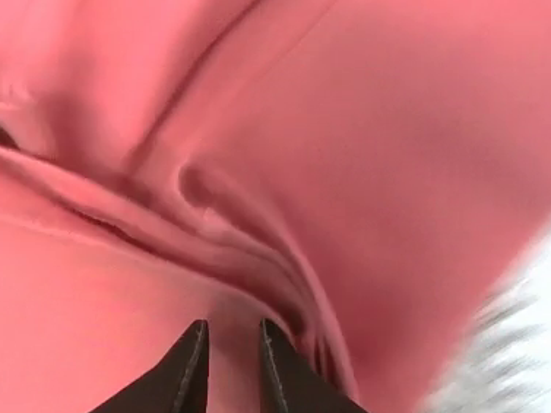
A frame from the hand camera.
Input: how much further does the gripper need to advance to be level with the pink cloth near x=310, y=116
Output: ~5.5 cm
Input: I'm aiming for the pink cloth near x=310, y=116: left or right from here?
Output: right
